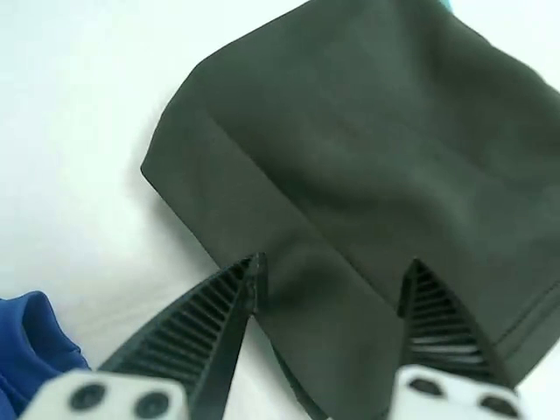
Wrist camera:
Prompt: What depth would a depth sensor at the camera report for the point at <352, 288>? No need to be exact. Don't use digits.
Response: one hundred fifty-two millimetres

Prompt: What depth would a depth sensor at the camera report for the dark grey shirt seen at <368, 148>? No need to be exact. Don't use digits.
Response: one hundred sixty-three millimetres

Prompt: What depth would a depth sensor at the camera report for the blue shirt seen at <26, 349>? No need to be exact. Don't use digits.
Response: one hundred fifty-nine millimetres

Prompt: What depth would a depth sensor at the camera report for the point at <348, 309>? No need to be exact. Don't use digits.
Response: one hundred fifty-two millimetres

